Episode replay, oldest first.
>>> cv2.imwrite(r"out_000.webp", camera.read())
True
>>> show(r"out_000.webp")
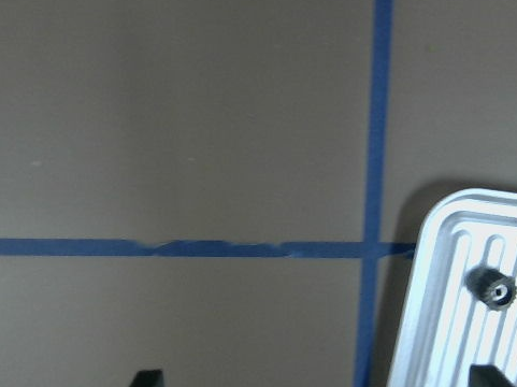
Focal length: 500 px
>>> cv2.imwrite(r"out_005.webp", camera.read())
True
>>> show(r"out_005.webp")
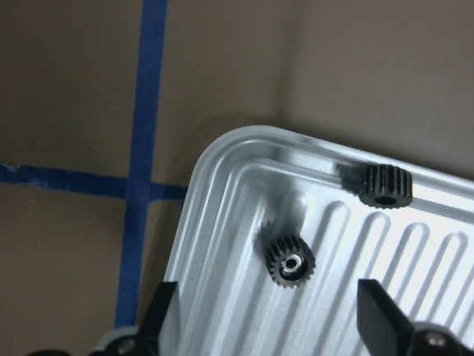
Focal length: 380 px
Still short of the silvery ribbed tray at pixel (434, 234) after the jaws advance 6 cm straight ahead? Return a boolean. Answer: false
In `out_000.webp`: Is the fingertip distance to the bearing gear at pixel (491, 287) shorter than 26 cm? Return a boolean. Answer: true
